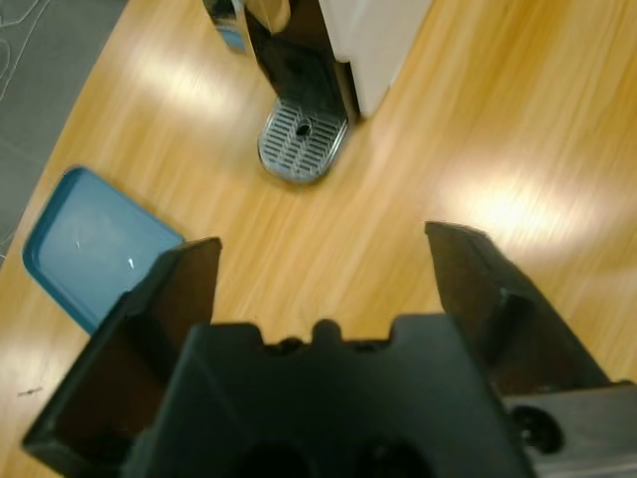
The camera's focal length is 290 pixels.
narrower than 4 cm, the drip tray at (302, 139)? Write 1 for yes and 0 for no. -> 0
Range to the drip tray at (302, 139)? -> The camera is 30.5 cm from the drip tray at (302, 139).
